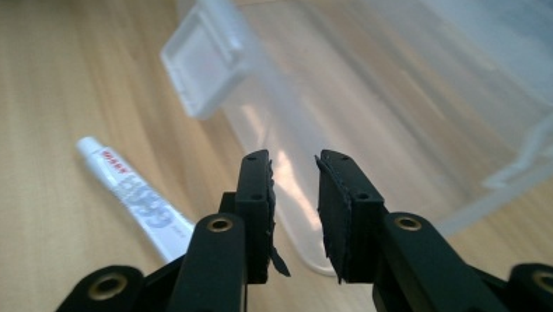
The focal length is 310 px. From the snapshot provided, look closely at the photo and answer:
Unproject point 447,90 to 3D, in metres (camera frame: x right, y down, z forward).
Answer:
(0.185, -0.071, 0.332)

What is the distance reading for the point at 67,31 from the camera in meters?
0.284

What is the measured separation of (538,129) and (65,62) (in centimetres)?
46.8

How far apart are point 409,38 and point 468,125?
134mm

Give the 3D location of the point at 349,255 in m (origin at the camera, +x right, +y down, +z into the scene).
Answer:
(0.019, 0.026, 0.079)

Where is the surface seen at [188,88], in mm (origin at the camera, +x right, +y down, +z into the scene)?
(-58, -44, 200)

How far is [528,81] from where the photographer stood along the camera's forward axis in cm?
36.4

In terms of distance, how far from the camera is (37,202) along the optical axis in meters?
0.195

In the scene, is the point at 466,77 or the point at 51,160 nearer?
the point at 51,160

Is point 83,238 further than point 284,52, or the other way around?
point 284,52

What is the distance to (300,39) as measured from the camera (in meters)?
0.336

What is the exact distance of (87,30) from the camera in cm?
28.9

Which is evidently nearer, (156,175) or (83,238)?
(83,238)

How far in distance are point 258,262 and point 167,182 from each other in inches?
6.29

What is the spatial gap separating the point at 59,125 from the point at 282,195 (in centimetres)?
17.9

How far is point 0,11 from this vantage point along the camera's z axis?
0.283 metres

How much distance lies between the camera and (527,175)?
0.934 feet

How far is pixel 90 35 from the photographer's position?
28.6cm

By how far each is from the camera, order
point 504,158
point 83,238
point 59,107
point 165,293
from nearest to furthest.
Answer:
1. point 165,293
2. point 83,238
3. point 59,107
4. point 504,158

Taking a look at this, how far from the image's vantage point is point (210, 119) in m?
0.256

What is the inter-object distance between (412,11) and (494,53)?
115mm

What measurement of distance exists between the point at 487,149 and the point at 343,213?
0.285 meters

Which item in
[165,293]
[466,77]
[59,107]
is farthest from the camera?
[466,77]
